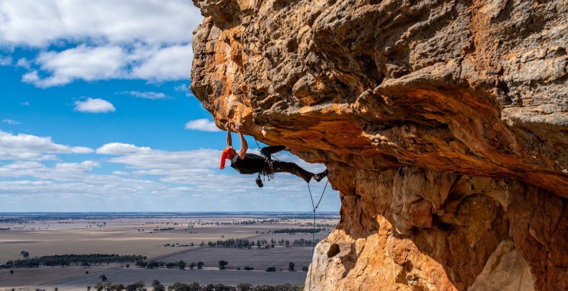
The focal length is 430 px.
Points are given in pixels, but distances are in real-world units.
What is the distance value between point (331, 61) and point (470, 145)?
204 centimetres

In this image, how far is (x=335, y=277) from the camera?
10.4 meters

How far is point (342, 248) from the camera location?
11055 mm

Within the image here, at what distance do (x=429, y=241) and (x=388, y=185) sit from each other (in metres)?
1.62

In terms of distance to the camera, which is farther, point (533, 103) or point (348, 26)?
point (348, 26)

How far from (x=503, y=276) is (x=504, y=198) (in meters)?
1.37

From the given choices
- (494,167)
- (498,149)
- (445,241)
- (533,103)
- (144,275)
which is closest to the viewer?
(533,103)

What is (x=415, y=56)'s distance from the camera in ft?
15.3

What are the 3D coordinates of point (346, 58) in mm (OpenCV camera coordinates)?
(802, -1113, 5543)

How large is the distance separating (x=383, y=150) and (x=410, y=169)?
1.55 m

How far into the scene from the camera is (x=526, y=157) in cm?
468

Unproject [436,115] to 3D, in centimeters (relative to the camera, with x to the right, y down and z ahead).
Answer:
(186, -37, 528)

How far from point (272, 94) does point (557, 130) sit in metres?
4.67

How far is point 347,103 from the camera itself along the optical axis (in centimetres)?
630

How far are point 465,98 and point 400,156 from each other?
2.77 meters

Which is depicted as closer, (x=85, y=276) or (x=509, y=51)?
(x=509, y=51)

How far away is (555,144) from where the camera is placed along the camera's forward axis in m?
4.13

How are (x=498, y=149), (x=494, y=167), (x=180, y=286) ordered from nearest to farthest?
(x=498, y=149) → (x=494, y=167) → (x=180, y=286)

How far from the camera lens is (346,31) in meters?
5.08

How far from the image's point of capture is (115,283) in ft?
179

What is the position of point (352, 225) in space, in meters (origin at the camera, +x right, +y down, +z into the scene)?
(1.80, 2.11, 11.41)

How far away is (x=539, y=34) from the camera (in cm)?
377

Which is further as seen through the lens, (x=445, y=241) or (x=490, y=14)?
(x=445, y=241)
